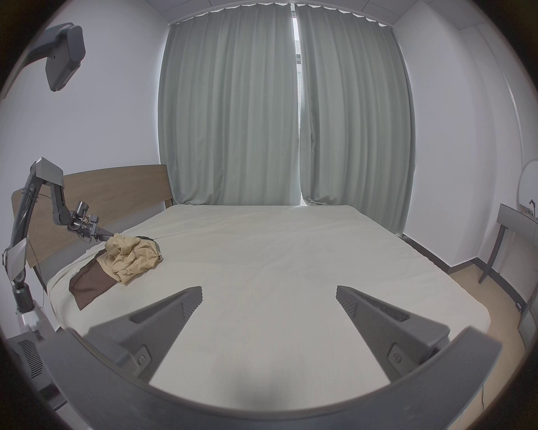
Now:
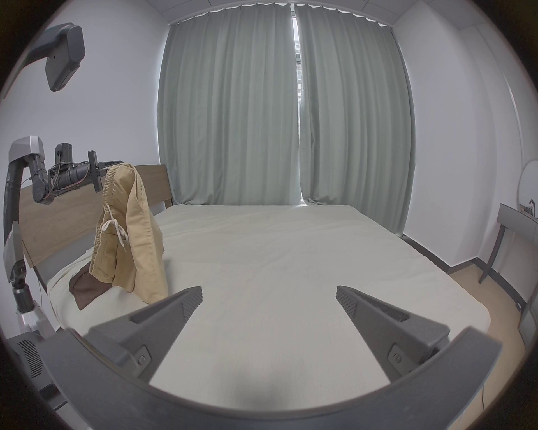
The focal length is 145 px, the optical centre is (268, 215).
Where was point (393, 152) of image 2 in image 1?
[393, 152]
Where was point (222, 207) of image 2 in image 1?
[222, 207]
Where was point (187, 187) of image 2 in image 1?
[187, 187]
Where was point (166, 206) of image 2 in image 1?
[166, 206]
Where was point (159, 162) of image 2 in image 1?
[159, 162]
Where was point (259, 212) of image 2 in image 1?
[259, 212]
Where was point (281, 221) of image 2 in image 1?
[281, 221]
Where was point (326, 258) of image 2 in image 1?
[326, 258]
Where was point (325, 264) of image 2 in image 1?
[325, 264]
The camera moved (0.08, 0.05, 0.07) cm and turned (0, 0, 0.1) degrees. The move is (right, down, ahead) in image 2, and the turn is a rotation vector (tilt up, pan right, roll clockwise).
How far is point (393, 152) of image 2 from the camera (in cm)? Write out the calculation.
Match in image 1: (393, 152)
Lens distortion: too large to triangulate
Depth by eye ≈ 115.9 cm
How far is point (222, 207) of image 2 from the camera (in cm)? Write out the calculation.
Match in image 1: (222, 207)
Lens distortion: small
Without the rotation = (222, 207) rotated by (0, 0, -0.1) degrees = (222, 207)
Disparity in x = 222 - 222 = 0 px, too small to triangulate
Depth by eye ≈ 138.0 cm
